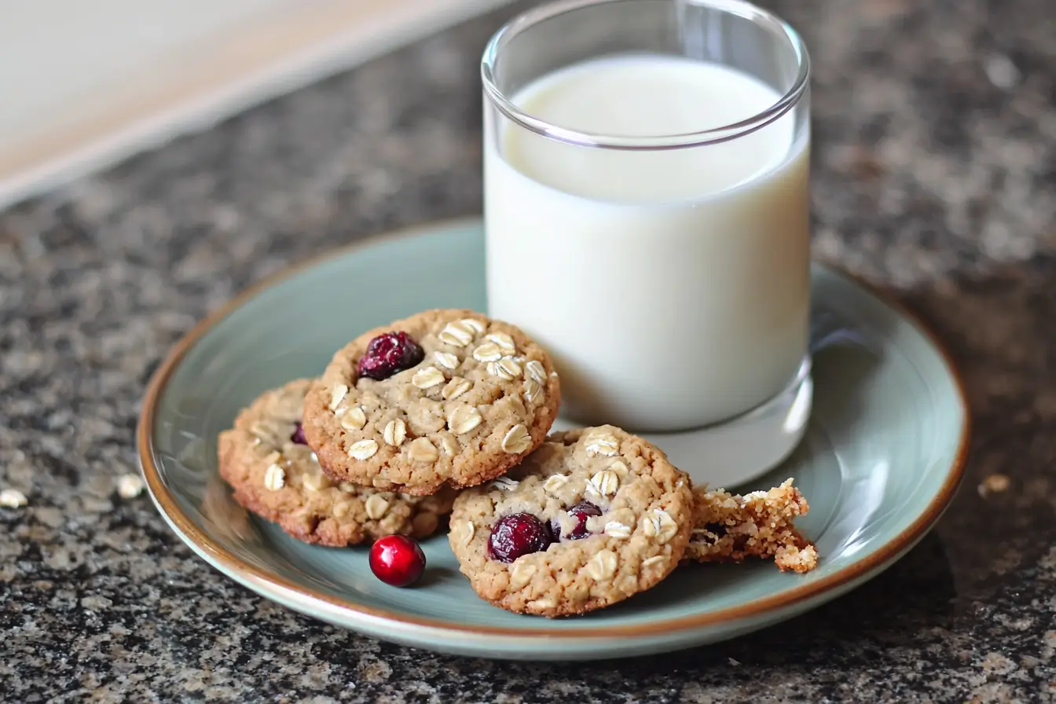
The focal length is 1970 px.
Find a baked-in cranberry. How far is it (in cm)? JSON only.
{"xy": [390, 356], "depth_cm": 46.7}
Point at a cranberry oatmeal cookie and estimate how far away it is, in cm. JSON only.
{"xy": [431, 402], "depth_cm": 45.2}
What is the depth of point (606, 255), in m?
0.459
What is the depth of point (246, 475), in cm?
47.1
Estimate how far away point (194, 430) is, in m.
0.498
